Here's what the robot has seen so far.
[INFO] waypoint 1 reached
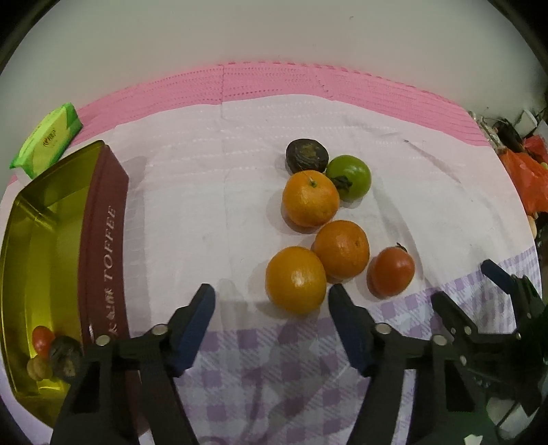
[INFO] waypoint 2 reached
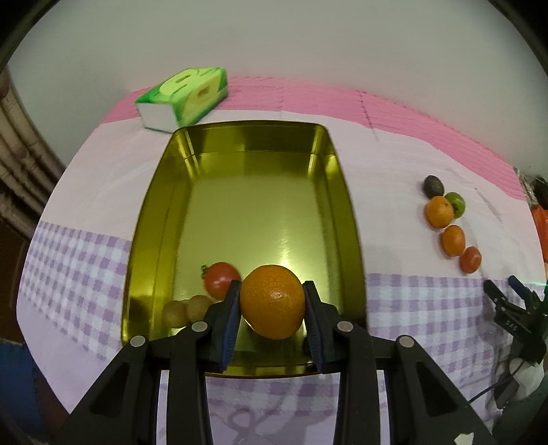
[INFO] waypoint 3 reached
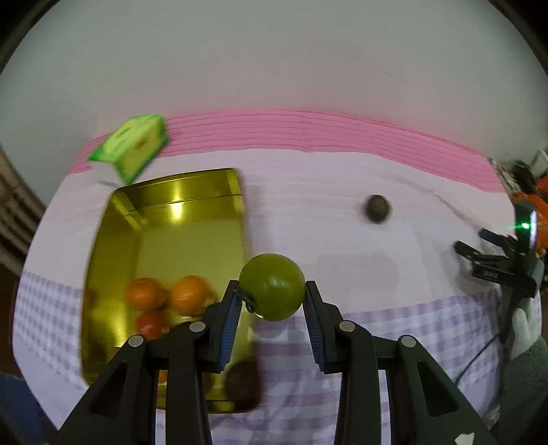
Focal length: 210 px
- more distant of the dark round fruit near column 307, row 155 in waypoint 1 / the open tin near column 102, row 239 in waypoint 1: dark round fruit
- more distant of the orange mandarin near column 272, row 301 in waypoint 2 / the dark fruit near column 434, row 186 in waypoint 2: dark fruit
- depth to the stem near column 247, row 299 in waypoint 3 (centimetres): 10.3
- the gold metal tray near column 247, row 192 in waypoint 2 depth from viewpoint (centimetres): 22.3
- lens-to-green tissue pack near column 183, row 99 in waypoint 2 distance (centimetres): 23.4
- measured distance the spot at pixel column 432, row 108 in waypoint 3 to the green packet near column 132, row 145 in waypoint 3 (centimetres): 62.7
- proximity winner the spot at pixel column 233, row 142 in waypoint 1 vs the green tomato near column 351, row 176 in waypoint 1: green tomato near column 351, row 176 in waypoint 1
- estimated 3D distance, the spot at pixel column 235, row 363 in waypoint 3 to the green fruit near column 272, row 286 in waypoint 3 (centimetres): 11.8
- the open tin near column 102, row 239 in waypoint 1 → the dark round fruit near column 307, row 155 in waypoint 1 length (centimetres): 16.8
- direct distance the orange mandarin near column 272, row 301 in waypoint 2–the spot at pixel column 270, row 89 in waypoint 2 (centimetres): 38.8
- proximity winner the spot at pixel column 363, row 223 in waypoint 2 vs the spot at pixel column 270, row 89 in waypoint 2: spot at pixel column 363, row 223 in waypoint 2
